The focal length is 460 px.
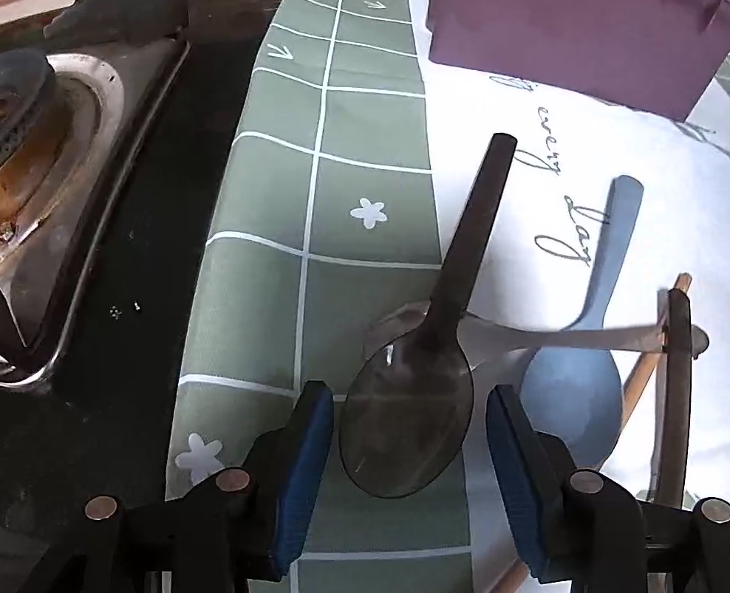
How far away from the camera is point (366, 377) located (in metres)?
0.132

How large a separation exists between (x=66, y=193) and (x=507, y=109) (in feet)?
0.688

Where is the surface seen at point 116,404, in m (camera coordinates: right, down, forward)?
(-0.075, 0.033, 0.119)

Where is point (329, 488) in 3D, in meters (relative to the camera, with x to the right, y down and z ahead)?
(-0.011, 0.053, 0.117)

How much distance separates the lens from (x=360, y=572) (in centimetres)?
10.6

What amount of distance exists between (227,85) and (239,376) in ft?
0.477

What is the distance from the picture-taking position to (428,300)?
0.496 ft

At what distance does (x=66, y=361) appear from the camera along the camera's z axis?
0.123 meters

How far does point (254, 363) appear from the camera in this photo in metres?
0.129

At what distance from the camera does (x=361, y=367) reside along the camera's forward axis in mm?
136

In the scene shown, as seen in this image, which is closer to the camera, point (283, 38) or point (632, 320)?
point (632, 320)

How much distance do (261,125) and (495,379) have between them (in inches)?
5.18

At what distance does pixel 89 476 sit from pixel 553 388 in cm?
14.7

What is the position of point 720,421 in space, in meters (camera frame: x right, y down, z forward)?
(0.138, 0.052, 0.134)

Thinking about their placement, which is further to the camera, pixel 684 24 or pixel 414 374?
pixel 684 24

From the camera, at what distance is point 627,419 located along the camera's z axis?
133 mm

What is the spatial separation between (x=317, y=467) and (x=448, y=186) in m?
0.125

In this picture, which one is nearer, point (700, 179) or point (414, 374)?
point (414, 374)

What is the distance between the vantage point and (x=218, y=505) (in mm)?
72

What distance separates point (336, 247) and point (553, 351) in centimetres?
8.3

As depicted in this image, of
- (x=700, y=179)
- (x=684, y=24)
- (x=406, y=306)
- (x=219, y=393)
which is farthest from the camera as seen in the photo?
(x=700, y=179)

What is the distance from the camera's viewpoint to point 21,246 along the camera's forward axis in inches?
5.49

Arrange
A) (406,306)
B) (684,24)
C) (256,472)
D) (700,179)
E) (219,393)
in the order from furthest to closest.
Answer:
(700,179) > (684,24) > (406,306) > (219,393) > (256,472)
